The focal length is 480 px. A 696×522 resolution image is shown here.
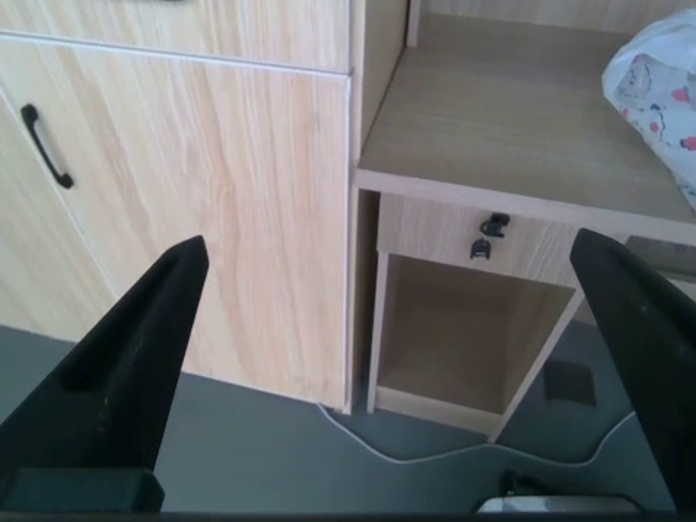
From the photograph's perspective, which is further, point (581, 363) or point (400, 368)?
point (581, 363)

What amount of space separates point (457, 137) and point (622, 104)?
0.610ft

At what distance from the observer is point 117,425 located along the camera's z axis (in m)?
0.08

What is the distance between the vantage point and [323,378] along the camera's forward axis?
0.90m

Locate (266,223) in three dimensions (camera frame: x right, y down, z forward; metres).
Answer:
(-0.107, -0.047, 0.628)

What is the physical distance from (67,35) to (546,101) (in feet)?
1.87

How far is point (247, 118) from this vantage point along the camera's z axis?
52.0cm

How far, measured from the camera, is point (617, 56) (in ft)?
2.00

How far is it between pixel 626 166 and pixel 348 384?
590 millimetres

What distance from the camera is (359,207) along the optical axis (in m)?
0.60

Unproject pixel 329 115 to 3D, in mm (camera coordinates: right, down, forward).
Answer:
(-19, -149, 497)

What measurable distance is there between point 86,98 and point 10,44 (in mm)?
88

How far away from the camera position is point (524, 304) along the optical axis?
0.93 m

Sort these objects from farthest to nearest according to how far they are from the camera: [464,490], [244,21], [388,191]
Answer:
[464,490] > [388,191] > [244,21]

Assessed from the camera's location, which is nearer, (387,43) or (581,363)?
(387,43)

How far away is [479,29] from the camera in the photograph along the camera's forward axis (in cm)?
76.3

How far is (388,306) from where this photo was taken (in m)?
0.82

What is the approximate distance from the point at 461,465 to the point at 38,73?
3.177 feet

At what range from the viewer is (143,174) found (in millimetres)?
610

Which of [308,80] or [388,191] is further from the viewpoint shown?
[388,191]

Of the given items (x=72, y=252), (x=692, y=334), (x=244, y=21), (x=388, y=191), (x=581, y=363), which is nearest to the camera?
(x=692, y=334)

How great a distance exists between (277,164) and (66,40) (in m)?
0.25

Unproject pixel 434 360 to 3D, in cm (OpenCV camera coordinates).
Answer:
(18.1, 21.2, 99.9)
